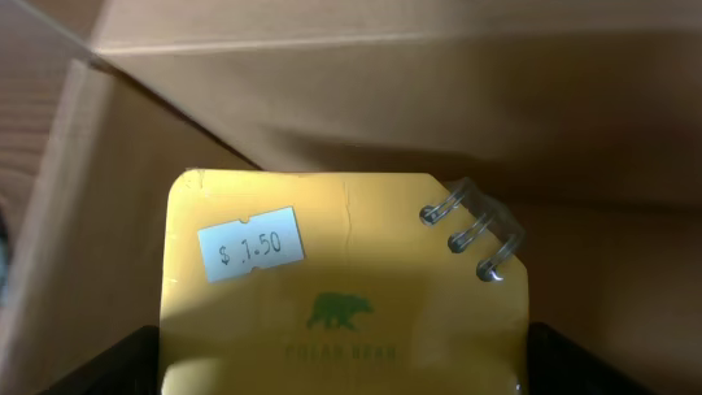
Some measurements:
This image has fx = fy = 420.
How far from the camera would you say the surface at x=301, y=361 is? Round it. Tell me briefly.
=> 3 inches.
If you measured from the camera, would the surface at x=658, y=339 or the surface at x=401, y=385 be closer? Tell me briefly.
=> The surface at x=401, y=385 is nearer the lens.
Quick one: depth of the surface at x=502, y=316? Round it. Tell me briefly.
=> It's roughly 3 inches from the lens.
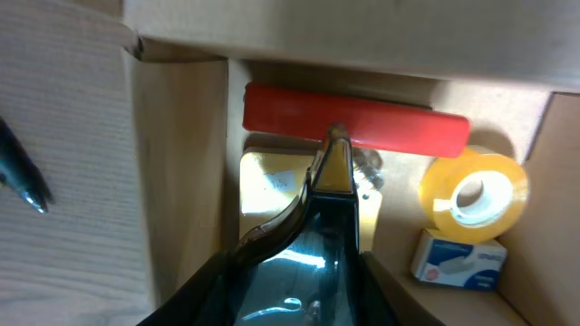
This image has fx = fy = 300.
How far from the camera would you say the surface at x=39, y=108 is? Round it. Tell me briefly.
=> 6 inches.
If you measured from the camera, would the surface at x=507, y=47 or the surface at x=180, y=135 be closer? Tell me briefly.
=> The surface at x=507, y=47 is nearer the lens.
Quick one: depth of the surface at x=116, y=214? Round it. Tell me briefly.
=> It's roughly 7 inches from the lens.
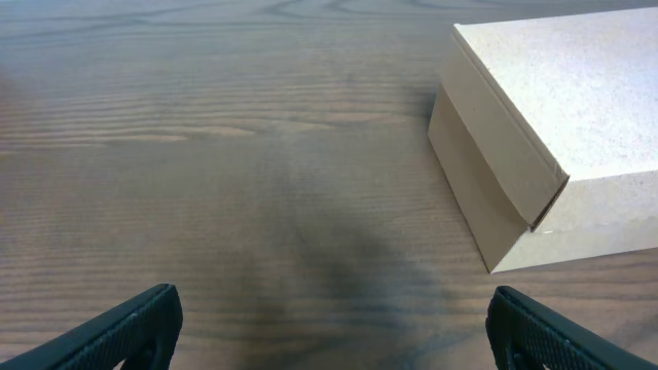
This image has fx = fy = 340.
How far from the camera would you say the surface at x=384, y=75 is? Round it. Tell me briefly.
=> 14 inches.
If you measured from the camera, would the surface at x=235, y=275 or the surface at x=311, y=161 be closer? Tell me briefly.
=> The surface at x=235, y=275 is nearer the lens.
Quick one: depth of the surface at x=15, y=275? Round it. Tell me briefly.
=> It's roughly 9 inches from the lens.
